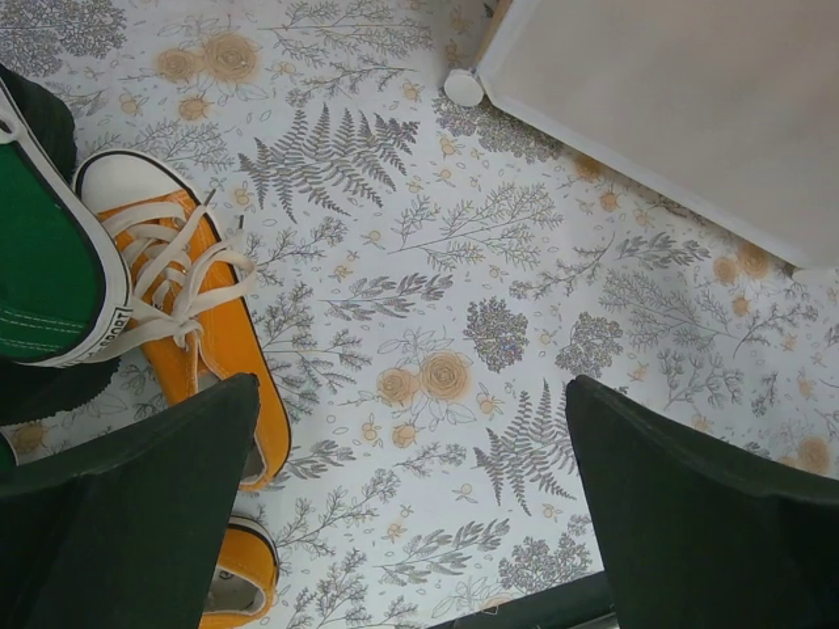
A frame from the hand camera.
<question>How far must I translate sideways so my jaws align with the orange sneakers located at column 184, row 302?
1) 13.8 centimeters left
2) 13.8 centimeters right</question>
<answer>1)</answer>
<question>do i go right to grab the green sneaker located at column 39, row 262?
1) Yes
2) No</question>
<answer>2)</answer>
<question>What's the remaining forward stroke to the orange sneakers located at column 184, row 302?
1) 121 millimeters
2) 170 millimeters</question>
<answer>1)</answer>
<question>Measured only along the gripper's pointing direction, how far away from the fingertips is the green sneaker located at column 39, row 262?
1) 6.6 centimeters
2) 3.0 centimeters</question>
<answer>1)</answer>
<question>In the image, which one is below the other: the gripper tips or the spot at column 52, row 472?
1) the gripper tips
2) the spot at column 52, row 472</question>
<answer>2)</answer>
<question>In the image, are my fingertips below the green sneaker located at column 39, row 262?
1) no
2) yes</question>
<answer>2)</answer>
